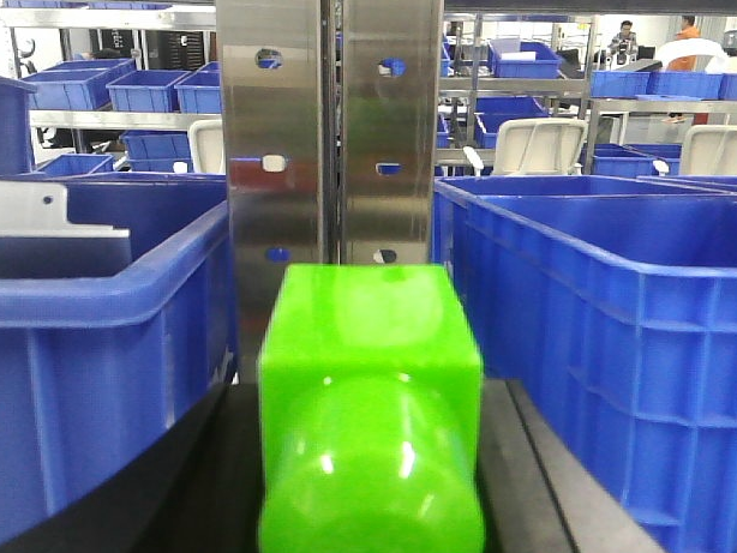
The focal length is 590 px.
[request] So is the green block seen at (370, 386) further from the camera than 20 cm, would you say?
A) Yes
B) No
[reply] B) No
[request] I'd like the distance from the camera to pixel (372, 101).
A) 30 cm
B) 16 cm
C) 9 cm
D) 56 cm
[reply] A) 30 cm
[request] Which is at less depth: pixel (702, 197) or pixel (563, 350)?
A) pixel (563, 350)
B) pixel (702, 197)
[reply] A) pixel (563, 350)
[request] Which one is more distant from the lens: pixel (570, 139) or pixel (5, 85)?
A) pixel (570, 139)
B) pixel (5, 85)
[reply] A) pixel (570, 139)
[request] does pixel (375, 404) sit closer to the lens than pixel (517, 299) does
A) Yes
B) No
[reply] A) Yes
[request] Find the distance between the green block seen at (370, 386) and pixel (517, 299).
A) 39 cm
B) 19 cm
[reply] A) 39 cm
